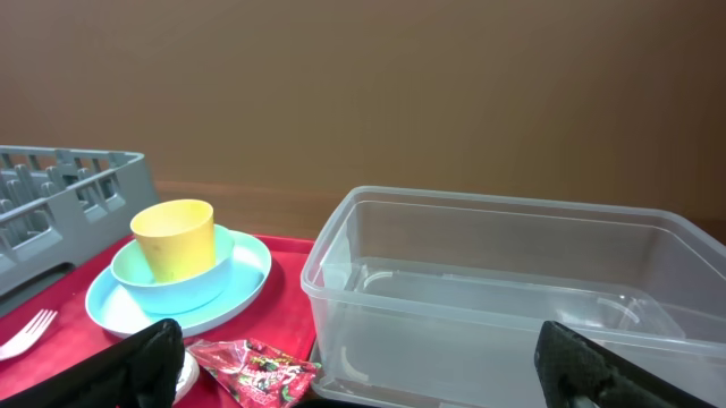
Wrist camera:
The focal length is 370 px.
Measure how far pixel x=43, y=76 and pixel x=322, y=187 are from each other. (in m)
0.548 m
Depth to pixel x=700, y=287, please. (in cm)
30.7 cm
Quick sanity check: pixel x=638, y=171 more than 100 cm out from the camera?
nope
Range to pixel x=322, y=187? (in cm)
65.0 cm
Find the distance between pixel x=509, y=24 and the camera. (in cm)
49.0 cm
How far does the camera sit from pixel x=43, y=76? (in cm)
66.2 cm
